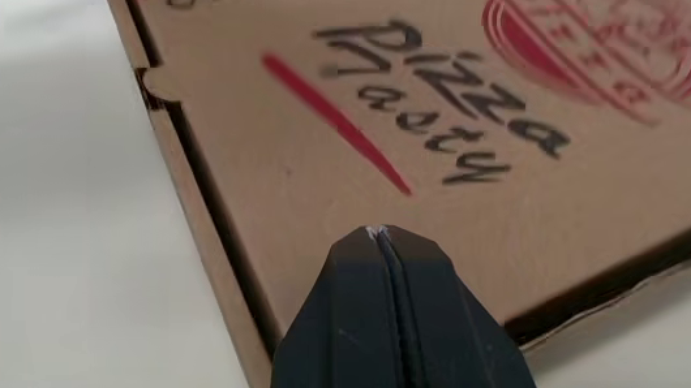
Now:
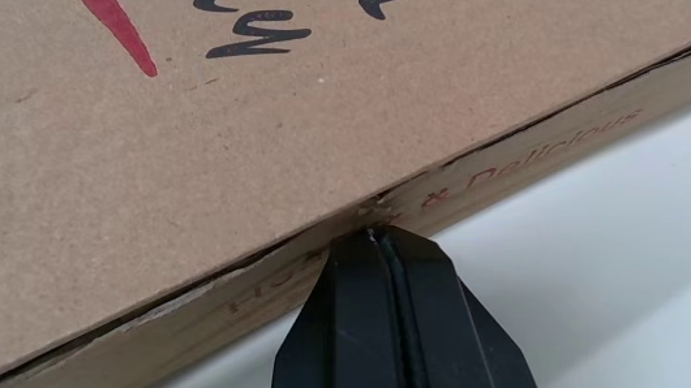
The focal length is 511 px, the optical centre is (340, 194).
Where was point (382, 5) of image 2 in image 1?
moved
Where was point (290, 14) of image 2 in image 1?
moved
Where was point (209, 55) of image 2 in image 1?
moved
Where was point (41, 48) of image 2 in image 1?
moved
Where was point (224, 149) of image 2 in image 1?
moved
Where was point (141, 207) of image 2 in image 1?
out of view
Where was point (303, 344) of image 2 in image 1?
on the gripper
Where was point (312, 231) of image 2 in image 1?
moved
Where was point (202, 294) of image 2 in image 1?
out of view
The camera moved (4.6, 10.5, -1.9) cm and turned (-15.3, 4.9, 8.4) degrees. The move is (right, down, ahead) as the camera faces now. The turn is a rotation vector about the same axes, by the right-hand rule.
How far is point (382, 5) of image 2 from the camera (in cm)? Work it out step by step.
In image 1: it moved, so can't triangulate
Depth by eye ≈ 9.2 cm
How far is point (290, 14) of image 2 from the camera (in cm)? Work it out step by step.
In image 1: it moved, so can't triangulate
Depth by eye ≈ 8.8 cm
